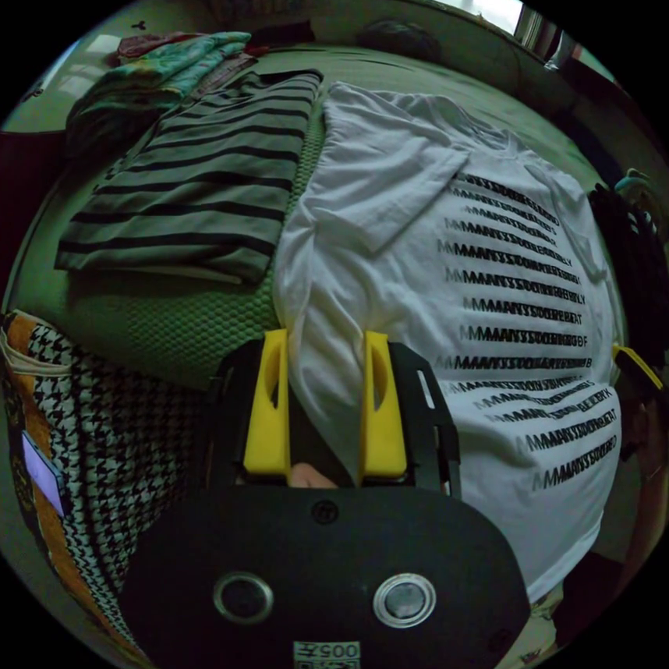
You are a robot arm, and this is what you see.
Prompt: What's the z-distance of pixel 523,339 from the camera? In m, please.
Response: The depth is 0.189 m.

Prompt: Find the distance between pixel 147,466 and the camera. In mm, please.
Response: Around 296 mm.

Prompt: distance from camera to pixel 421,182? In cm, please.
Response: About 20.6 cm.

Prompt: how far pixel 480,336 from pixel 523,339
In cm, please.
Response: Close to 6.3 cm.

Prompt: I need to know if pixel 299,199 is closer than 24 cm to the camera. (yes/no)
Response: Yes

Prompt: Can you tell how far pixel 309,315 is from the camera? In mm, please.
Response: It's roughly 182 mm from the lens.

